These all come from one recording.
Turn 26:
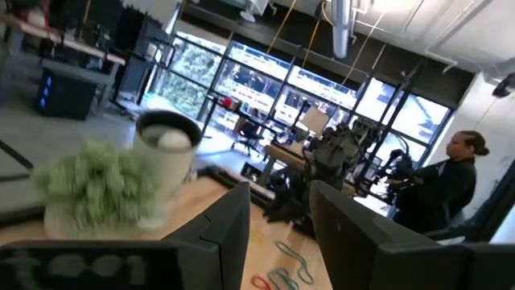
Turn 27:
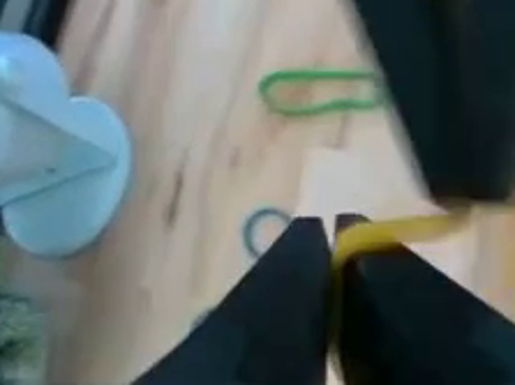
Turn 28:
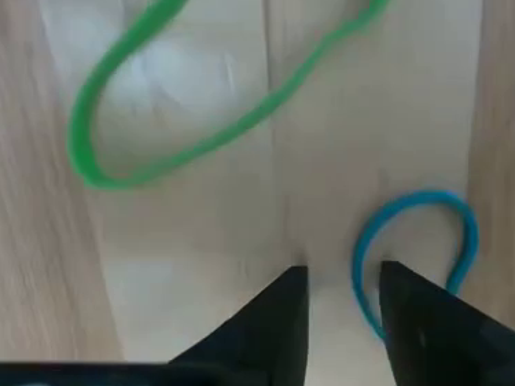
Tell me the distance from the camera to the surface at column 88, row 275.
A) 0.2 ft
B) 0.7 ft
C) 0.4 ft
C
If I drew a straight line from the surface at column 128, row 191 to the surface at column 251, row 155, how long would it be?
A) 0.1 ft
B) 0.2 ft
A
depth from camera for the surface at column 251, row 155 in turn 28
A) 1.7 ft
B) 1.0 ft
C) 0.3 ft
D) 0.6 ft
C
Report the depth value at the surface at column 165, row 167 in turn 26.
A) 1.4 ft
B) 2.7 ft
A
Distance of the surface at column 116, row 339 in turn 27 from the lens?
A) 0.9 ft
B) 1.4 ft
B
